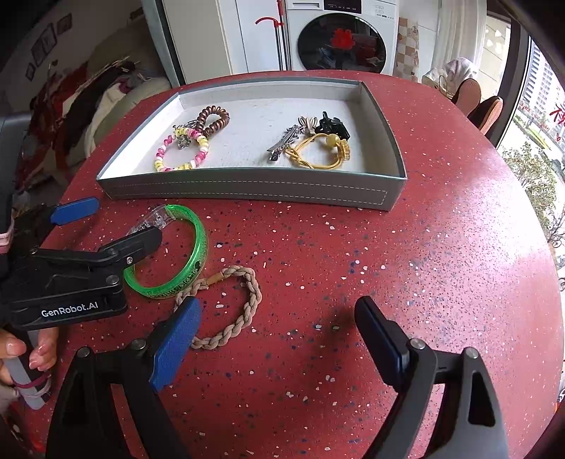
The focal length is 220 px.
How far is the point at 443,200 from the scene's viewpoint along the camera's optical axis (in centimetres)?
15.4

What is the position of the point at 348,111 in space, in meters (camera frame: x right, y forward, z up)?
(0.092, 0.234, 0.168)

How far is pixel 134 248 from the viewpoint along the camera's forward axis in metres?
0.115

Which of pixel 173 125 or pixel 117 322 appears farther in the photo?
pixel 173 125

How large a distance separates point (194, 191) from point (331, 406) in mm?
181

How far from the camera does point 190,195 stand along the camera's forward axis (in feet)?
0.567

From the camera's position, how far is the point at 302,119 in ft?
0.722

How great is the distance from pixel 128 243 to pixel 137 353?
7.5 centimetres

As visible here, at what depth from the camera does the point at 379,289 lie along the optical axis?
0.408 feet

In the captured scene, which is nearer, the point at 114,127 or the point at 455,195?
the point at 455,195

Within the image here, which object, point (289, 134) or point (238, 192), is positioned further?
point (289, 134)

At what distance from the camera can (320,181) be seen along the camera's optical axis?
138 millimetres

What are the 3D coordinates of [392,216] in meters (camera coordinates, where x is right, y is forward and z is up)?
(0.090, 0.150, 0.018)

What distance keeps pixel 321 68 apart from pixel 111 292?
1337 millimetres

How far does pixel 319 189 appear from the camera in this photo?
0.146 meters

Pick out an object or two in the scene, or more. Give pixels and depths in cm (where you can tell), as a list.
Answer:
- red speckled table (423, 264): 12.8 cm
- braided cord (225, 311)

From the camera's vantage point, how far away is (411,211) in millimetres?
151

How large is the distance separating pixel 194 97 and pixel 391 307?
1.224 feet
